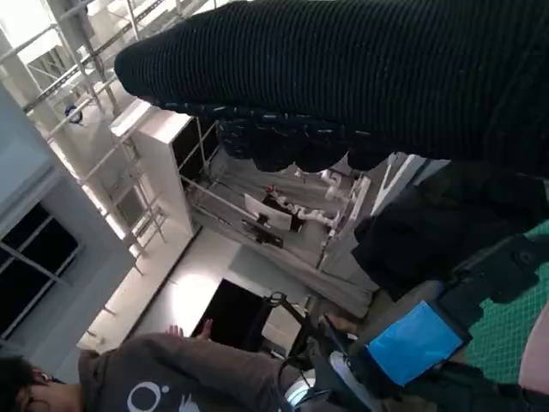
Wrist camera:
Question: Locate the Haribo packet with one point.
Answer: No Haribo packet in view

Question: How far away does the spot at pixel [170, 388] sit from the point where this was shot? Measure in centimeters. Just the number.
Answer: 64.2

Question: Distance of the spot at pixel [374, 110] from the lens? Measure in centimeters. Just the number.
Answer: 6.7

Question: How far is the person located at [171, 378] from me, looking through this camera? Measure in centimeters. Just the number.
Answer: 65.4

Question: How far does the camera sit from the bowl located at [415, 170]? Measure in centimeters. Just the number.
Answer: Can't see any bowl

